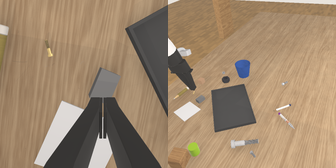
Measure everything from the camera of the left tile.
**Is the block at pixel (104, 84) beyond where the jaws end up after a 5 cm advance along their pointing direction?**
Yep.

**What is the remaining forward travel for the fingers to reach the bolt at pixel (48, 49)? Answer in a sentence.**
Ignoring sideways offset, the bolt at pixel (48, 49) is ahead of the fingertips along the tool axis by 7.6 cm.

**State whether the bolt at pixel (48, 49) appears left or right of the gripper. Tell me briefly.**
The bolt at pixel (48, 49) lies to the gripper's left.

